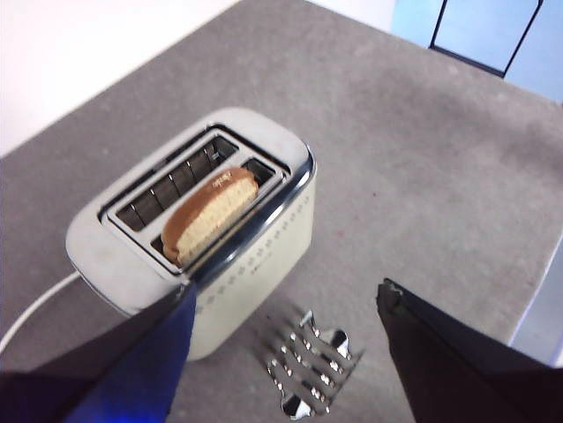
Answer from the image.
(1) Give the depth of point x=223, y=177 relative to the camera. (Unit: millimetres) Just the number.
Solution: 357
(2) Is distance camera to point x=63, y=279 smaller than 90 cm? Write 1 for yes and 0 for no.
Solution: 1
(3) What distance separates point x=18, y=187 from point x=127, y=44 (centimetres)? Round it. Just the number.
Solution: 33
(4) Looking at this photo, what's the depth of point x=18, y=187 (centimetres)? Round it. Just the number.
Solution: 65
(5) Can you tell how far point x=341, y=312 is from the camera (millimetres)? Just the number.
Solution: 519
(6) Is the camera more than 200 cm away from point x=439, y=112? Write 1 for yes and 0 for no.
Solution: 0
